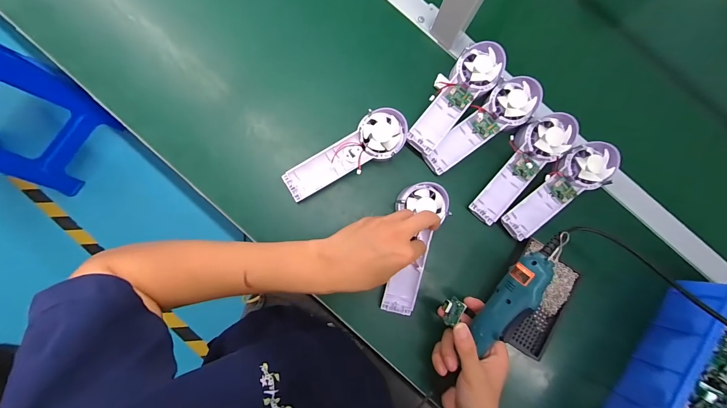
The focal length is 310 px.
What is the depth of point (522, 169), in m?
0.426
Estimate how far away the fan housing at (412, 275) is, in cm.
41.3
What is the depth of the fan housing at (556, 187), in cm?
43.4
